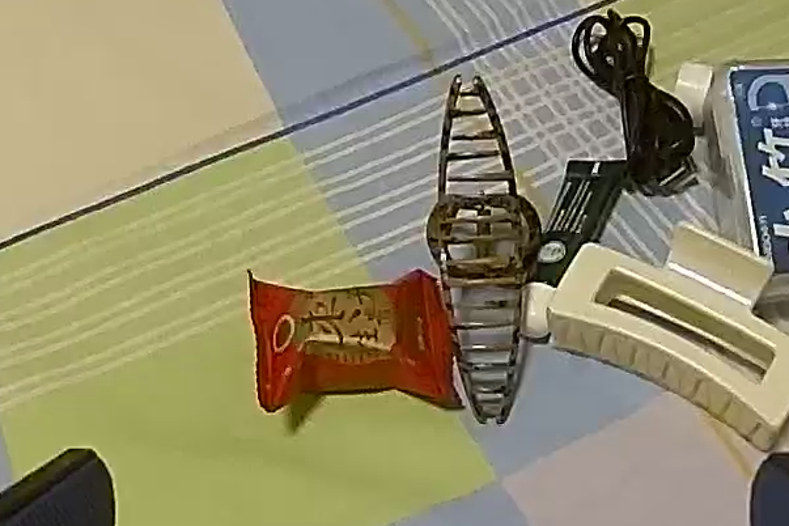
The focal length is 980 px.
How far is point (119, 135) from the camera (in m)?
0.39
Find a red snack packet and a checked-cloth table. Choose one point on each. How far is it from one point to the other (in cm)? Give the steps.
Red snack packet: pixel (351, 338), depth ≈ 31.1 cm
Checked-cloth table: pixel (60, 72), depth ≈ 41.6 cm
Difference across the image ≈ 17.8 cm
Depth difference = 41.6 - 31.1 = 10.5 cm
Straight-line distance = √(difference across the image² + depth difference²) = √(17.8² + 10.5²) = 20.7 cm
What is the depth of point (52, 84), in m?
0.41
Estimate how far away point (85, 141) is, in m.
0.39
